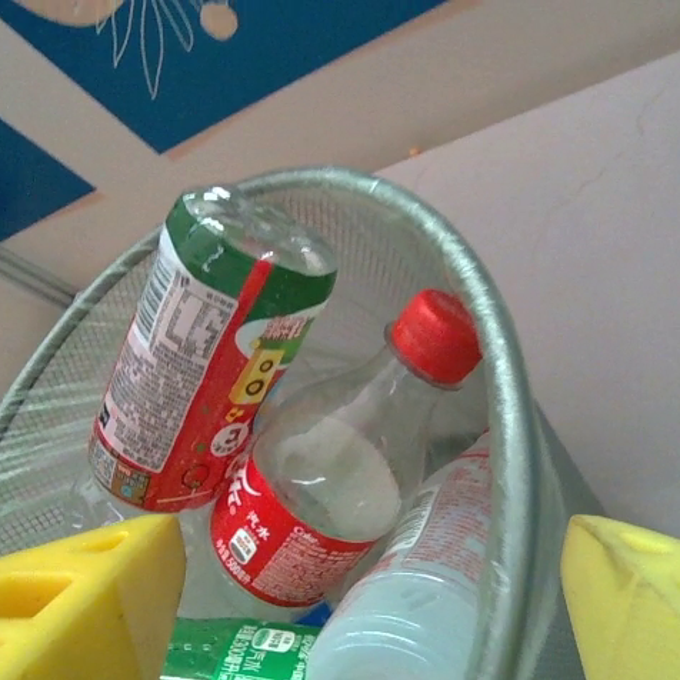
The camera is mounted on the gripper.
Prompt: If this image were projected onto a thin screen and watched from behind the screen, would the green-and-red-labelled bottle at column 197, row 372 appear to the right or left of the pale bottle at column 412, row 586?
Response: right

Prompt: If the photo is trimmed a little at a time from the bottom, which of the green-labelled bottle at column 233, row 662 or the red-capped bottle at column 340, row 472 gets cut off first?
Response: the green-labelled bottle

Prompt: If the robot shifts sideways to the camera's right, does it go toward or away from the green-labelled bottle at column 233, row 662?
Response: away from

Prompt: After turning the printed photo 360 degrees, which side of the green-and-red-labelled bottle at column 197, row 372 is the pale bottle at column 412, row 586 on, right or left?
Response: right

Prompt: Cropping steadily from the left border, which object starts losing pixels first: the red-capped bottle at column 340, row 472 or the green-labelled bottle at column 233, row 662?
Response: the green-labelled bottle

